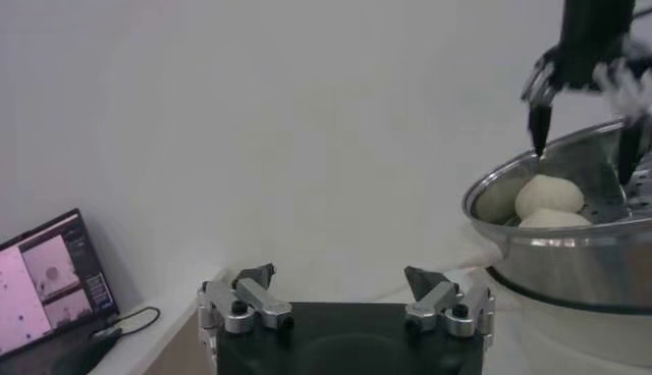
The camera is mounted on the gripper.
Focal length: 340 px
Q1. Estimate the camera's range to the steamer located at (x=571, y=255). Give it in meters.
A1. The steamer located at (x=571, y=255) has a depth from the camera of 0.257 m.

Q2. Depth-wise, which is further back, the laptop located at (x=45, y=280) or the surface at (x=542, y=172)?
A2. Comparing how far the laptop located at (x=45, y=280) and the surface at (x=542, y=172) are from the camera, the farther is the laptop located at (x=45, y=280).

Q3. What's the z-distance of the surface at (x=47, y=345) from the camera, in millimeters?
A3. In camera coordinates, the surface at (x=47, y=345) has a depth of 710 mm.

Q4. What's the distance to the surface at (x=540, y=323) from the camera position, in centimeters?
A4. Measured from the camera, the surface at (x=540, y=323) is 32.7 cm away.

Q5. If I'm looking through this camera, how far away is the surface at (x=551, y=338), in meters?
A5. The range from the camera to the surface at (x=551, y=338) is 0.324 m.

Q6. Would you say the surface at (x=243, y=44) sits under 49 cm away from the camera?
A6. Nope

